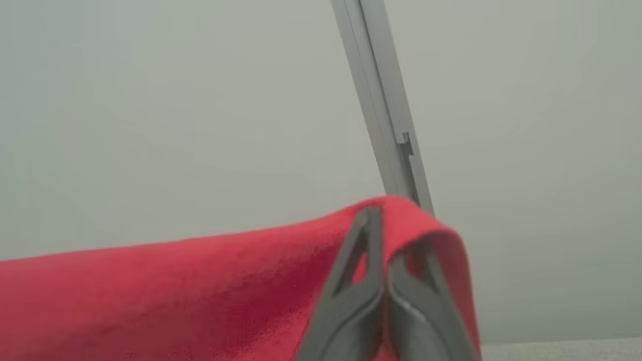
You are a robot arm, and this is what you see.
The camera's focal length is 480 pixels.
Of the pair the surface at (561,352) and the surface at (399,32), the one farther out is the surface at (399,32).
Between the surface at (444,9) and the surface at (329,92), the object deeper in the scene is the surface at (329,92).
In this image, the depth of the surface at (233,65) is roughly 72.5 cm.
Comparing how far the surface at (87,169) and the surface at (326,40) are from the camera, the nearer is the surface at (326,40).
From the surface at (329,92) to the surface at (561,352) it is 45.5 cm.
